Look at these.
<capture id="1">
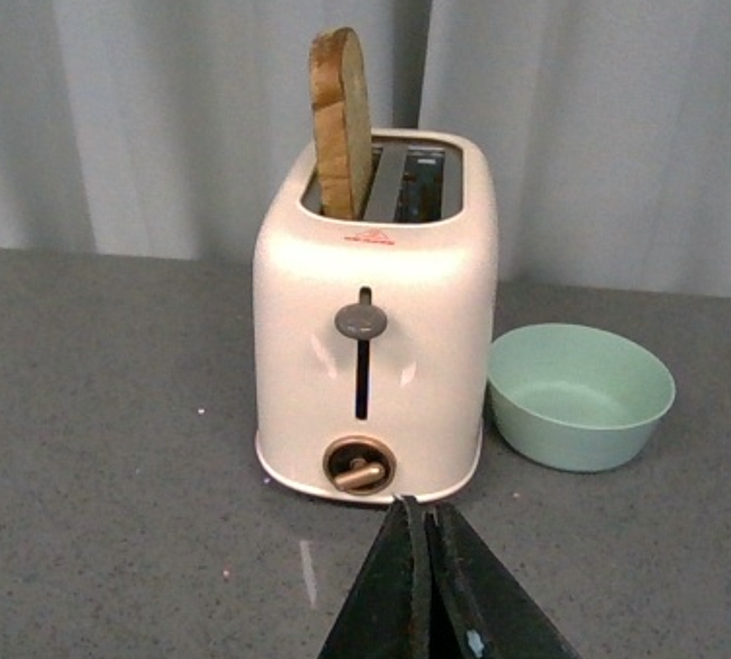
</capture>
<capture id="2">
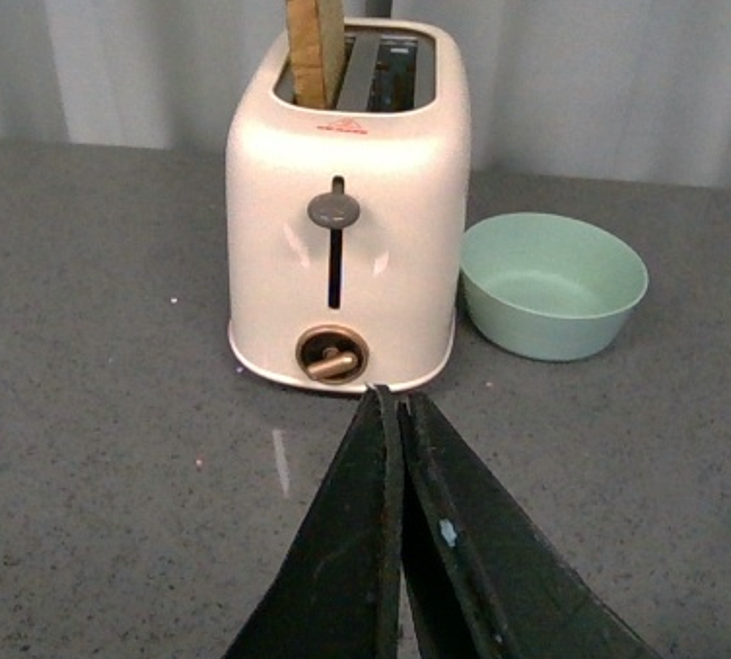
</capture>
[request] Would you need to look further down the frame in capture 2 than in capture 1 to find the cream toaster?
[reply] no
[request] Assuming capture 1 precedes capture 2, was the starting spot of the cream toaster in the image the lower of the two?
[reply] yes
